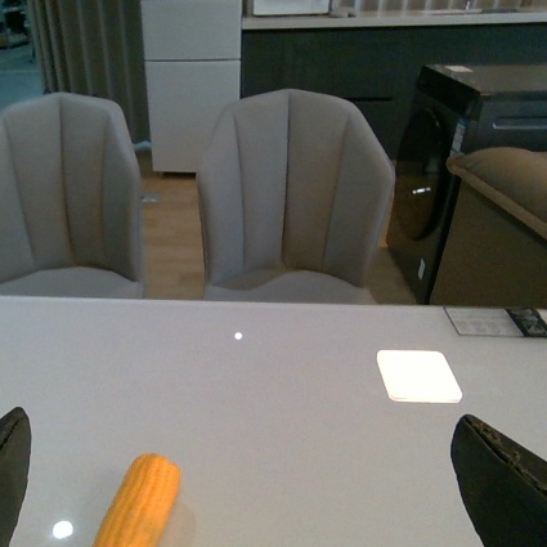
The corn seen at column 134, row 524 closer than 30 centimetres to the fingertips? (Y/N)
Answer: N
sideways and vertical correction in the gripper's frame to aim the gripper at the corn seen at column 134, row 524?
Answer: left: 6.1 centimetres, down: 28.8 centimetres
